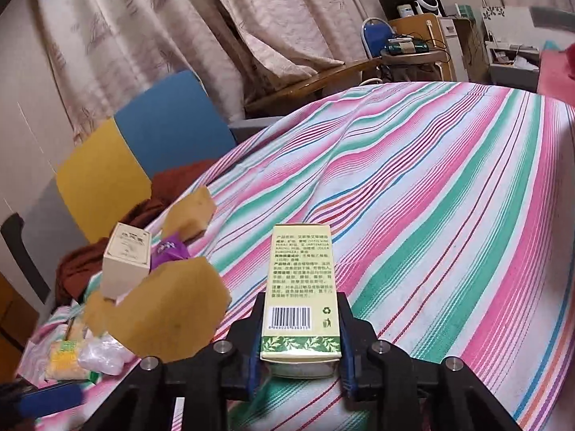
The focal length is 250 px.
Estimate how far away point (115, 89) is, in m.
0.746
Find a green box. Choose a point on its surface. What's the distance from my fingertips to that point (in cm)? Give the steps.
Where the fingertips would meet: at (302, 303), depth ~ 12.9 cm
Green box: at (301, 295), depth ~ 10.0 cm
Forward = object depth - fingertip depth = 10.0 - 12.9 = -2.9 cm
Right of the fingertips ~ 0.0 cm
Down from the fingertips ~ -1.2 cm
Distance = sqrt(forward**2 + right**2 + down**2) = sqrt((-2.9)**2 + 0.0**2 + (-1.2)**2) = 3.1 cm
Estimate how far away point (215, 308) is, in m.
0.151
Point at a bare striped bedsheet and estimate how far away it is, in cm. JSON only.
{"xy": [442, 215], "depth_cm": 14.3}
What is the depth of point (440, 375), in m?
0.062
